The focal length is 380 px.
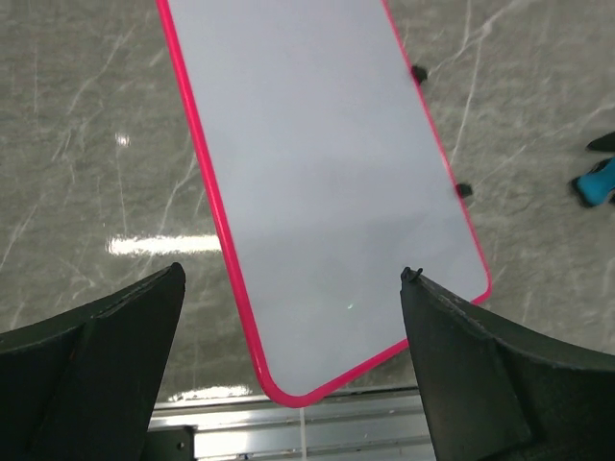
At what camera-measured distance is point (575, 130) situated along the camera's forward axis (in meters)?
0.475

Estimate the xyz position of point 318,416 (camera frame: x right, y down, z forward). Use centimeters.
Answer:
(1.2, 18.3, 37.4)

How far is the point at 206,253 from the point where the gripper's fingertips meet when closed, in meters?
0.264

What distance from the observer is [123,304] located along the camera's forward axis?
103mm

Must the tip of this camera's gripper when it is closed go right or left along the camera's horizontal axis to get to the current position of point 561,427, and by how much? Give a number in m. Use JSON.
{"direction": "right", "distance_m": 0.046}

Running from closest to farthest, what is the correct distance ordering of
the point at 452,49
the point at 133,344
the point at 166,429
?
the point at 133,344
the point at 166,429
the point at 452,49

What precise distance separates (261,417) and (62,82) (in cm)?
41.8

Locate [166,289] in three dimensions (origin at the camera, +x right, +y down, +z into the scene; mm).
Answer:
(-49, 20, 132)

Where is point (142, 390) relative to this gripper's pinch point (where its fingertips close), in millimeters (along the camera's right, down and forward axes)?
(-44, 30, -35)

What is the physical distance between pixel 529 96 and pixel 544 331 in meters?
0.293

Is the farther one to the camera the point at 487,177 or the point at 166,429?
the point at 487,177

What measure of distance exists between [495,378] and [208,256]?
13.71 inches

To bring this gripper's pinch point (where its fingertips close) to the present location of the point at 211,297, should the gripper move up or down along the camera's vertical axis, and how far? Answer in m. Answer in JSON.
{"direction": "down", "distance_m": 0.048}

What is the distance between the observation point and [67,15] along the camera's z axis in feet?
1.403

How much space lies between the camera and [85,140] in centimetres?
40.2

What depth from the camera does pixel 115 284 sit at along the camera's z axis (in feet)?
1.242

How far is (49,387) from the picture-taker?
0.073 meters

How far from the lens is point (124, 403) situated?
103 millimetres

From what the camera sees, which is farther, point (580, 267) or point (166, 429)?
point (580, 267)

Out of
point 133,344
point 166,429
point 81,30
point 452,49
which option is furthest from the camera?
point 452,49

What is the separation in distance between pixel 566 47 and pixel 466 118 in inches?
7.50

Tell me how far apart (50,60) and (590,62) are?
2.207ft

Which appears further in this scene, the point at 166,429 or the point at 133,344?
the point at 166,429

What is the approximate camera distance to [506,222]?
439 millimetres

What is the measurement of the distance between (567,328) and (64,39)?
2.161ft

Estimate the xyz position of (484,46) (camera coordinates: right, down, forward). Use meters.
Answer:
(0.233, -0.243, 0.485)

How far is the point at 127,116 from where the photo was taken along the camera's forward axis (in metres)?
0.413
